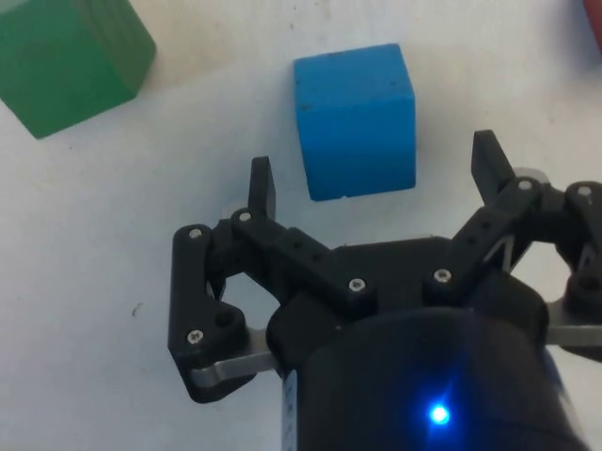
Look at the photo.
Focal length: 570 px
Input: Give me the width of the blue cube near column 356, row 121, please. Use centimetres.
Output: 4.9 cm
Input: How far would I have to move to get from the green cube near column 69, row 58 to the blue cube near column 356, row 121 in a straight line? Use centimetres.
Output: 11.4 cm
